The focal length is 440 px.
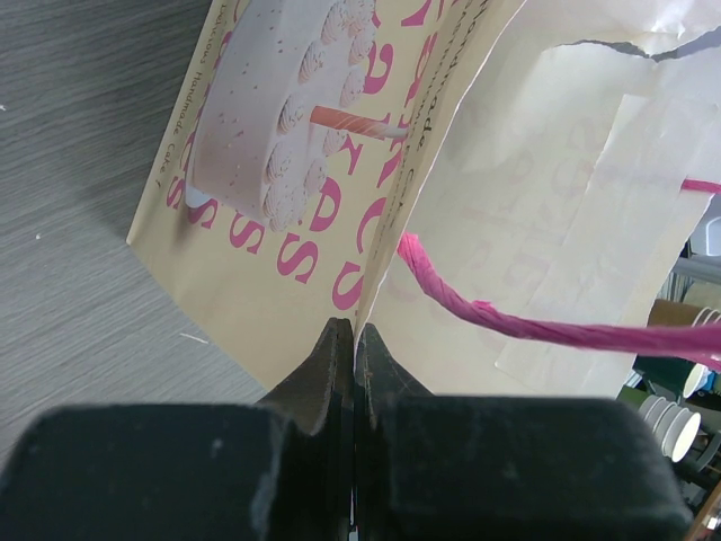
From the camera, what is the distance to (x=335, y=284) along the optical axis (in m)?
0.153

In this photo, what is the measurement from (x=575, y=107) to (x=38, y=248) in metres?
0.325

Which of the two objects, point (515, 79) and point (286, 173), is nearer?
point (286, 173)

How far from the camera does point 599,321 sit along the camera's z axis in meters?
0.229

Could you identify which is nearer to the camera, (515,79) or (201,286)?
(201,286)

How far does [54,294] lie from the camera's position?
279mm

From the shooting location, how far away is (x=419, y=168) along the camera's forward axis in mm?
118

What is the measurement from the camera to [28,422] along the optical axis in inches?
11.49

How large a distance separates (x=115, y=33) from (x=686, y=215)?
333 millimetres

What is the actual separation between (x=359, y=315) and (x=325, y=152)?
6.8 cm

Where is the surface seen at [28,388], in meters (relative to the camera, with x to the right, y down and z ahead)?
(-0.218, 0.075, 0.286)

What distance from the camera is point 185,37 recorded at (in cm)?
28.0

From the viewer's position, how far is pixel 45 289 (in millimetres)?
276

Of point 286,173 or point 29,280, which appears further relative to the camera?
point 29,280

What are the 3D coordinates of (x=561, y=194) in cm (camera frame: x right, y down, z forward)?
(11.2, -4.4, 24.7)

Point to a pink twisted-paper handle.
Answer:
[507,318]

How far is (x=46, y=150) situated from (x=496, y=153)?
263mm

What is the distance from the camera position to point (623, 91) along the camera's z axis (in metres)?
0.232
